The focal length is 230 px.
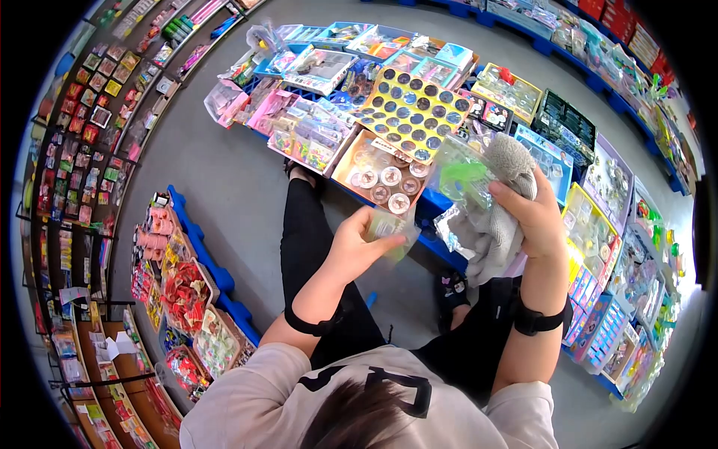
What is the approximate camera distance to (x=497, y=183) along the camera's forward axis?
8.11 inches

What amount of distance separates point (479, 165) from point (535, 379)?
0.945 feet

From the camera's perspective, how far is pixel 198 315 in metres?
0.71

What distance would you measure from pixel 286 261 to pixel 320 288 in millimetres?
339

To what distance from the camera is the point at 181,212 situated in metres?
1.06

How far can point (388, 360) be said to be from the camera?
0.36 metres

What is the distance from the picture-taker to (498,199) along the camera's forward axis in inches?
8.18

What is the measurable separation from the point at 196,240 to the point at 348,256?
3.632ft

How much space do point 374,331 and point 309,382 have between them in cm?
32.8

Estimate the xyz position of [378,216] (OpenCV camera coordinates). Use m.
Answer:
(0.024, -0.021, 0.300)

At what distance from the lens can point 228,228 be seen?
1082mm

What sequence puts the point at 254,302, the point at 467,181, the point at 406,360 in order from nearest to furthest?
1. the point at 467,181
2. the point at 406,360
3. the point at 254,302

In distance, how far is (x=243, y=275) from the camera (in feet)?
3.31

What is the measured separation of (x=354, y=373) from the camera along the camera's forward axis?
0.23m

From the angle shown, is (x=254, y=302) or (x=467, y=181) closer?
(x=467, y=181)

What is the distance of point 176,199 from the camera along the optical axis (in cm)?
110.7

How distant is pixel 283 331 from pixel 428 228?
61.3 cm

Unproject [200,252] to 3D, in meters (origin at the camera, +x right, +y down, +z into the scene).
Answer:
(-0.813, 0.104, 0.959)

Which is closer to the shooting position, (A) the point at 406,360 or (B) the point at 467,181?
(B) the point at 467,181

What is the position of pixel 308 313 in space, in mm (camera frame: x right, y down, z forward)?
(-75, 117, 313)

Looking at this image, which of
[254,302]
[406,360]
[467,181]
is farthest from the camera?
[254,302]

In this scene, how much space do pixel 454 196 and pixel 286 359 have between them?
0.965 ft
